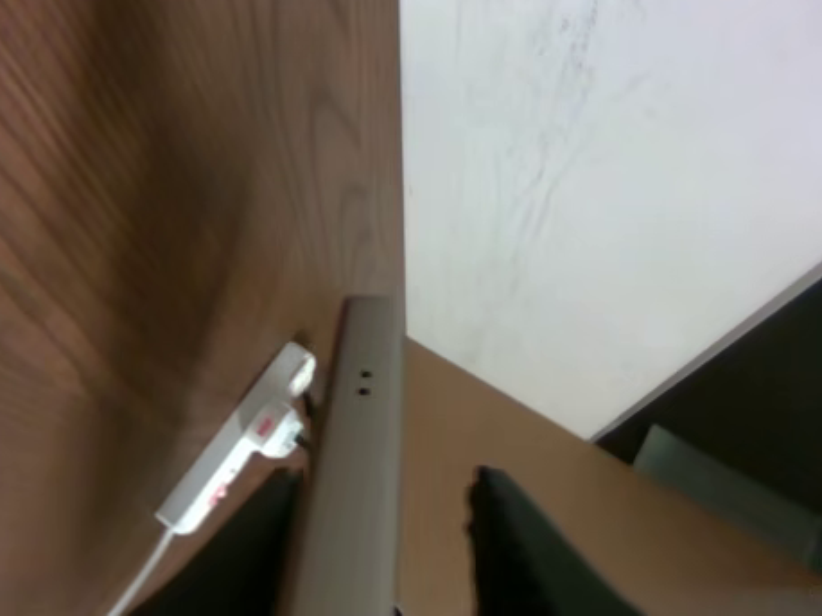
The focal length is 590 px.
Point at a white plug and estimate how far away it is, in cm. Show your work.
Position in the image: (264, 424)
Opposite edges: (182, 535), (315, 363)
Apparent size = sqrt((315 - 182)**2 + (535 - 363)**2) = 217 px
True size ~ 20.4 cm
Distance = focal length * true size / apparent size = 590 * 20.4 / 217 = 55.5 cm
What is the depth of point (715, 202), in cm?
42.6
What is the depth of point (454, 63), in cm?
46.2
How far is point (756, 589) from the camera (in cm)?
85.0
